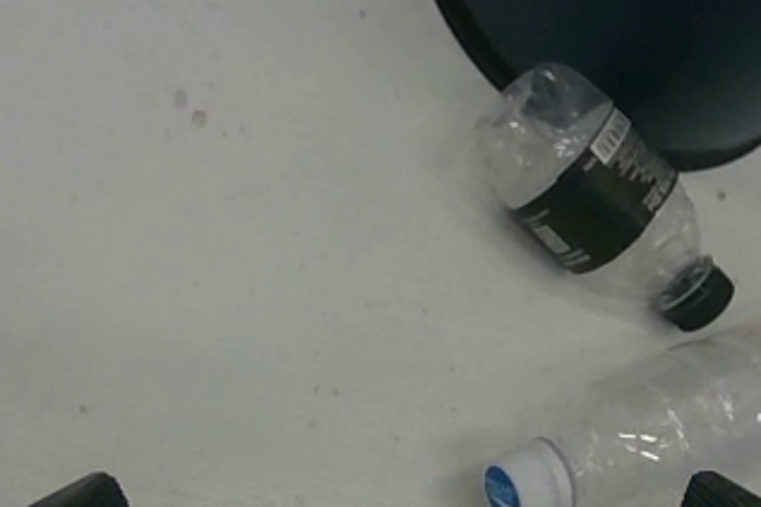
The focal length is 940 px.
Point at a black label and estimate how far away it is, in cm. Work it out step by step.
Location: (606, 198)
Edge pixels: (547, 252), (652, 150)
Apparent span = √((652 - 547)² + (252 - 150)²) = 146 px
True span ≈ 6.1 cm
Depth = focal length × true span / apparent span = 940 × 6.1 / 146 = 39.3 cm
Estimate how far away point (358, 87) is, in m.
0.417
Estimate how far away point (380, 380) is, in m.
0.382
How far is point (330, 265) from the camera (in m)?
0.388
